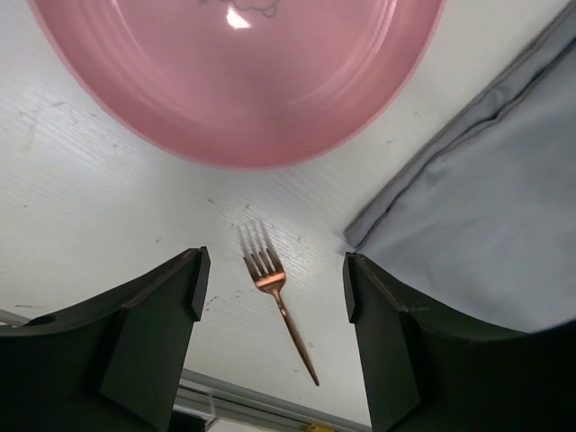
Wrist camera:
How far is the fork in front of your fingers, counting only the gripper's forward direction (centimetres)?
6.9 centimeters

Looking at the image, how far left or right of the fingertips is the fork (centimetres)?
left 1.4 centimeters

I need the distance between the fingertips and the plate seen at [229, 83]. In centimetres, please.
11.0 centimeters

